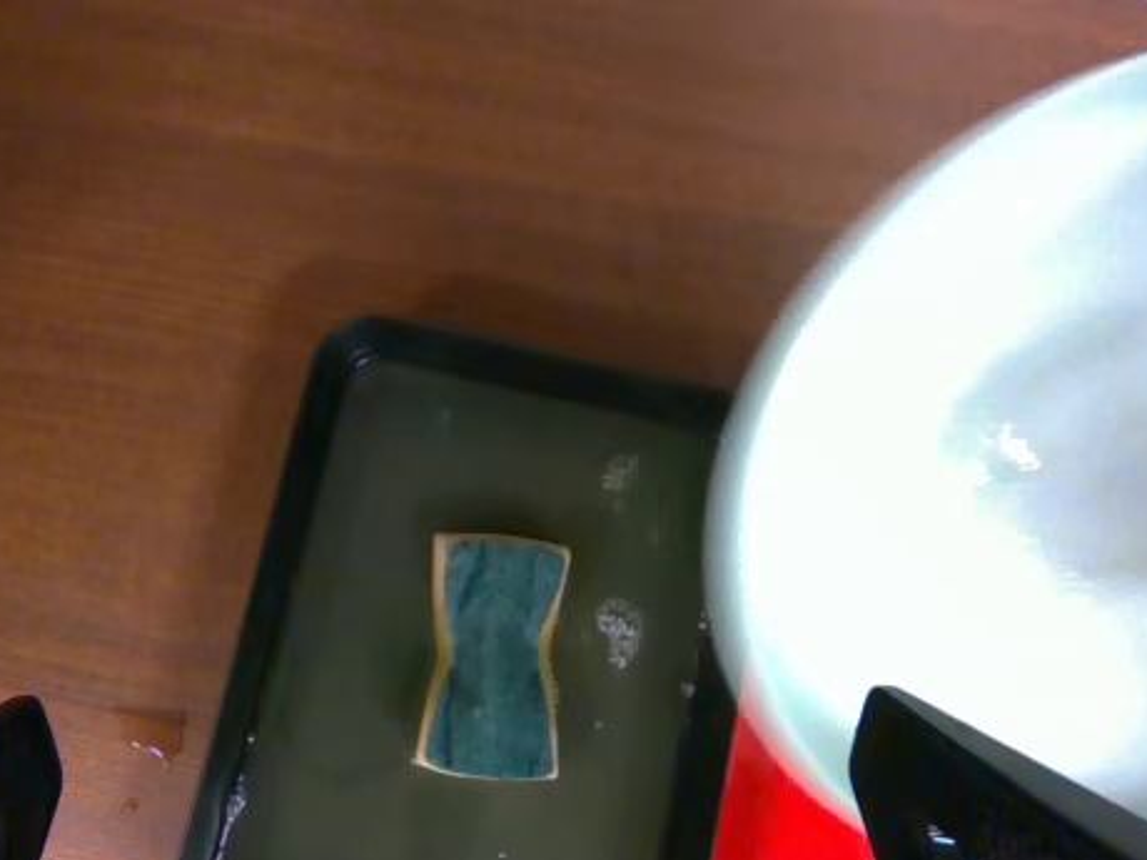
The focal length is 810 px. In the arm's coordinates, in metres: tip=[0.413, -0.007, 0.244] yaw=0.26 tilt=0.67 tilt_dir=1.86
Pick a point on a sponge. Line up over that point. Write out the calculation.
Sponge: pixel (489, 724)
Where the gripper would land: (467, 658)
Offset right in the image ~ 0.009 m
Offset up in the image ~ -0.024 m
Image right, in the arm's axes = (cos(yaw), sin(yaw)) = (cos(0.26), sin(0.26)) = (0.966, 0.257)
Image up, in the arm's axes = (-sin(yaw), cos(yaw)) = (-0.257, 0.966)
Move = offset right * image right + offset up * image up = 0.009 * (0.966, 0.257) + (-0.024) * (-0.257, 0.966) = (0.015, -0.021) m
Target = tip + move = (0.413, -0.007) + (0.015, -0.021) = (0.428, -0.028) m
Length of the move = sqrt(0.015**2 + (-0.021)**2) = 0.026 m
Lined up to begin with (within 0.02 m)? 0.026 >= 0.02, so no
